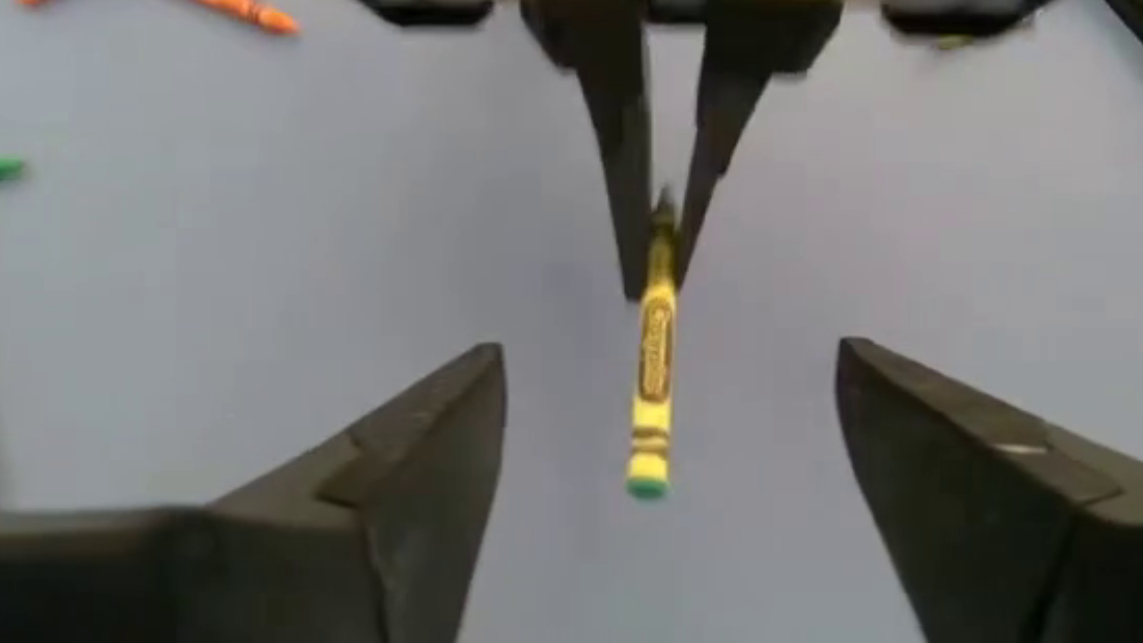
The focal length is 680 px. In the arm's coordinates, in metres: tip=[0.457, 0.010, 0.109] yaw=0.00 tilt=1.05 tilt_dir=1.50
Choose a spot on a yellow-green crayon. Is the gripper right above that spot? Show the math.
Yellow-green crayon: pixel (1, 169)
Where the gripper would land: (632, 486)
Gap right in the picture ≈ -0.226 m
Gap up in the picture ≈ 0.130 m
Picture right, in the arm's axes = (cos(yaw), sin(yaw)) = (cos(0.00), sin(0.00)) = (1.000, 0.000)
Picture up, in the arm's axes = (-sin(yaw), cos(yaw)) = (0.000, 1.000)
Move = gap right × picture right + gap up × picture up = -0.226 × (1.000, 0.000) + 0.130 × (0.000, 1.000) = (-0.226, 0.130) m
Goal = tip + move = (0.457, 0.010) + (-0.226, 0.130) = (0.231, 0.140) m
Distance to move = √((-0.226)² + 0.130²) = 0.261 m
Lined up (within 0.02 m)? 0.261 ≥ 0.02, so no
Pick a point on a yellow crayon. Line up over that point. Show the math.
Yellow crayon: pixel (652, 405)
Where the gripper would land: (632, 486)
Gap right in the picture ≈ 0.004 m
Gap up in the picture ≈ 0.018 m
Picture right, in the arm's axes = (cos(yaw), sin(yaw)) = (cos(0.00), sin(0.00)) = (1.000, 0.000)
Picture up, in the arm's axes = (-sin(yaw), cos(yaw)) = (0.000, 1.000)
Move = gap right × picture right + gap up × picture up = 0.004 × (1.000, 0.000) + 0.018 × (0.000, 1.000) = (0.004, 0.018) m
Goal = tip + move = (0.457, 0.010) + (0.004, 0.018) = (0.461, 0.028) m
Distance to move = √(0.004² + 0.018²) = 0.018 m
Lined up to begin with (within 0.02 m)? 0.018 < 0.02, so yes
